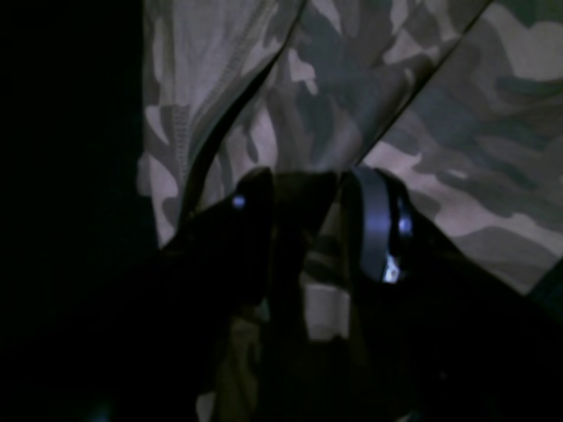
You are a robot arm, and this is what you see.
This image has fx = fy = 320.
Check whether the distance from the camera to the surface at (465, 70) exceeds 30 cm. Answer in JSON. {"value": false}
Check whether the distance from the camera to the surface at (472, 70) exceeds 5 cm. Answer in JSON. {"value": true}
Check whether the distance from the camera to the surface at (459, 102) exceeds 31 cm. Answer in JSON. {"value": false}
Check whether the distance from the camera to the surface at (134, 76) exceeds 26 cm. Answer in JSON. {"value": false}
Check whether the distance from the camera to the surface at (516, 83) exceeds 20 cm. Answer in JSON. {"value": false}
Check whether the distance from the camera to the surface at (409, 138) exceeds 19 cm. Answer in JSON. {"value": false}
